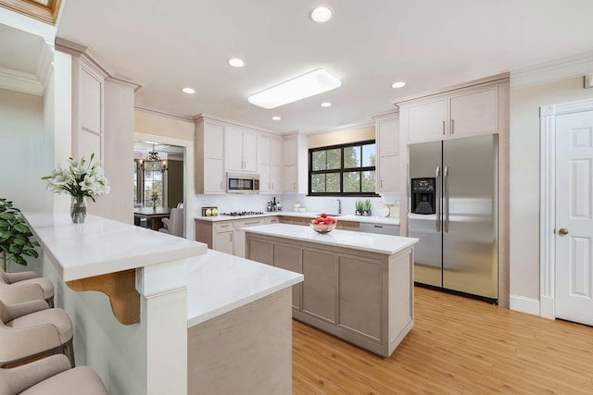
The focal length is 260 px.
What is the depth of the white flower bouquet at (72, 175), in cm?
153.6
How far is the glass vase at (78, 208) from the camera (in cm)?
147.3
